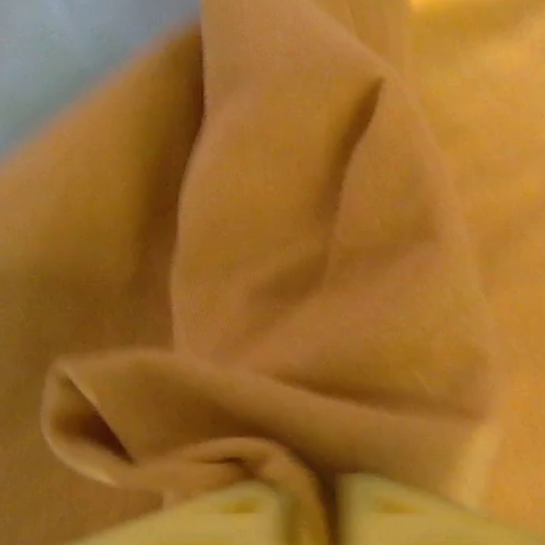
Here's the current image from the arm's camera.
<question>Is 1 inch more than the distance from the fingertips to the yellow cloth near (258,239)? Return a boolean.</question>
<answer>False</answer>
